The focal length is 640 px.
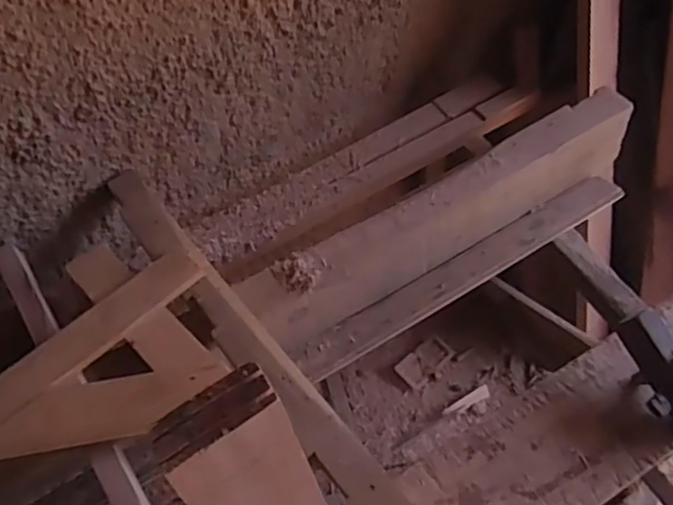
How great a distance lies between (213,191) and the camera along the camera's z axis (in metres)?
1.10

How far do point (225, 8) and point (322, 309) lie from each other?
43.5 centimetres

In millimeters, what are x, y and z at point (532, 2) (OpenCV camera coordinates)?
(355, -453, 1169)

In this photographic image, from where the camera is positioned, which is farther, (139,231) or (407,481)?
(139,231)

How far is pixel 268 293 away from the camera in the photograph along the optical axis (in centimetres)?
86.2

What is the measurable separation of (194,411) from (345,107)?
0.88 metres

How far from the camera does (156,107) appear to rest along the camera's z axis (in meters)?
0.93

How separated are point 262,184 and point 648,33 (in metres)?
0.76

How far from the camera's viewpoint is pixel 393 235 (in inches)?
35.61

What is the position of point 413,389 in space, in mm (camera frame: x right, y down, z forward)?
(178, 316, 1487)

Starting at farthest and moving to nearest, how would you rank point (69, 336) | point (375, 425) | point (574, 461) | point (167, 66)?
point (375, 425)
point (167, 66)
point (69, 336)
point (574, 461)

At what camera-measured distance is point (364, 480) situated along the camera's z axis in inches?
26.24

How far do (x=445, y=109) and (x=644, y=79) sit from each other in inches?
16.76

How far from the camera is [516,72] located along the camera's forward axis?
124.2cm

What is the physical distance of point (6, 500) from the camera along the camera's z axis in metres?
0.80

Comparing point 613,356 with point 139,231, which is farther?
point 139,231

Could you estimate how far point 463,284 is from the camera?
0.97 meters

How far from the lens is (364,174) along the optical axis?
1069mm

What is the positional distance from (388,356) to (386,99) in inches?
24.91

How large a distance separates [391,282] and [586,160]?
380 mm

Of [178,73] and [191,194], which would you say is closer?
[178,73]

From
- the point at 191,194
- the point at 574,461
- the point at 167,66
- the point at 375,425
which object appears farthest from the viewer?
the point at 375,425

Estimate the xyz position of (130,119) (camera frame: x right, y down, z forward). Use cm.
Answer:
(-29.3, -19.0, 91.8)
